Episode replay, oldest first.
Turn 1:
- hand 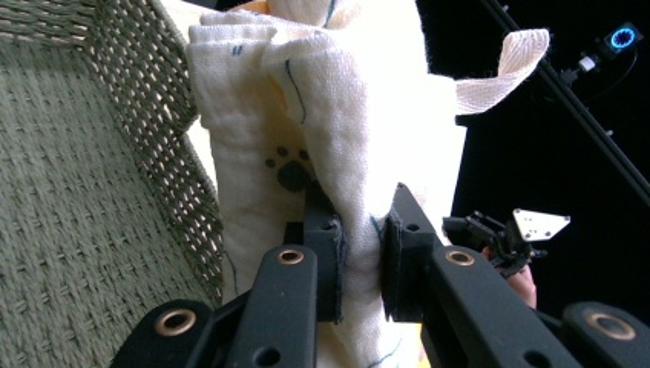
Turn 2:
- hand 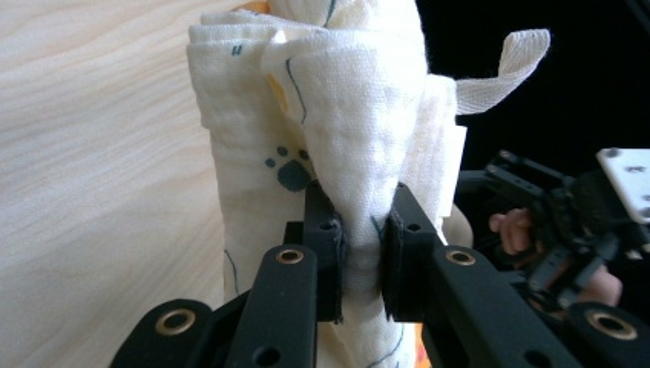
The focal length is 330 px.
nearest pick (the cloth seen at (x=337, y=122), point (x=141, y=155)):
the cloth seen at (x=337, y=122)
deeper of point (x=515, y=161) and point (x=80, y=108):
point (x=515, y=161)
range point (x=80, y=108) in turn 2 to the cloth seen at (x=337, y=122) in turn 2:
165 mm
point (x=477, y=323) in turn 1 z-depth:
53 mm
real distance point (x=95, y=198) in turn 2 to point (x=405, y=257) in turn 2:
152 mm
